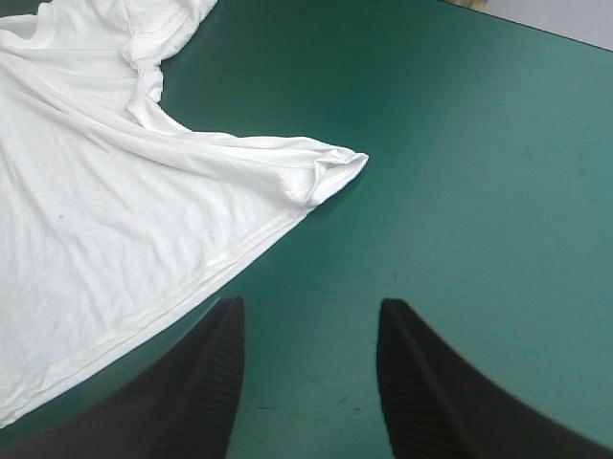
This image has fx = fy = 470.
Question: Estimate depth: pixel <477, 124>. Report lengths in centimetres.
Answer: About 51.6 cm.

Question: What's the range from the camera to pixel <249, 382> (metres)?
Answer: It's 0.411 m away.

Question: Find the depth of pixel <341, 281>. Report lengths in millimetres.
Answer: Pixel <341, 281> sits about 446 mm away.

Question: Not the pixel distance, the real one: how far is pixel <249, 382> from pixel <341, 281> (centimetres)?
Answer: Close to 12.1 cm.

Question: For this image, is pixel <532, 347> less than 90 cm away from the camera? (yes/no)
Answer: yes

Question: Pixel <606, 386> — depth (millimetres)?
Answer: Pixel <606, 386> sits about 383 mm away.

